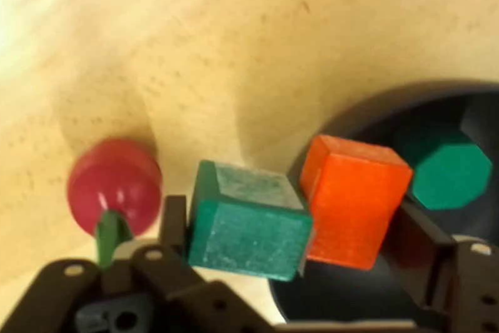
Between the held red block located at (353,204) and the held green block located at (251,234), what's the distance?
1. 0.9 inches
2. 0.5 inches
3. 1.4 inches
3. 1.4 inches

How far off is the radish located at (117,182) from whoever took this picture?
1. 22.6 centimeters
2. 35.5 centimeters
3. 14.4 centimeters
1. 22.6 centimeters

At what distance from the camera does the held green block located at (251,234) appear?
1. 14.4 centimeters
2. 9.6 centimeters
1. 14.4 centimeters

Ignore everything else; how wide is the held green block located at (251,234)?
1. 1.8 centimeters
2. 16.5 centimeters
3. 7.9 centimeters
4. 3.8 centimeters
4. 3.8 centimeters

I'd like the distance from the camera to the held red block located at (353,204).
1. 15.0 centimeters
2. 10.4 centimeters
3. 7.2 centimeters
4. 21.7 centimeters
1. 15.0 centimeters

